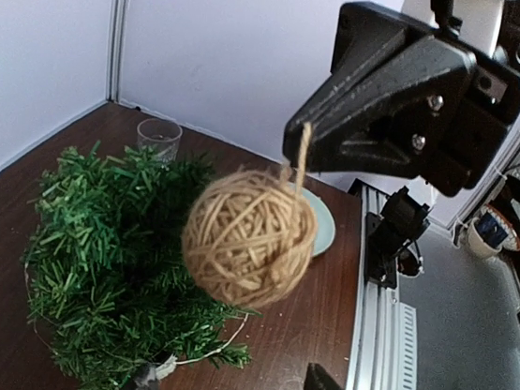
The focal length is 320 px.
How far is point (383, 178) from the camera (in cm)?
73.1
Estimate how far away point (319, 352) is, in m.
0.408
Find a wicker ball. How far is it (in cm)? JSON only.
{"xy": [252, 226], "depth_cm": 10.1}
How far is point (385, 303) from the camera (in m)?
0.493
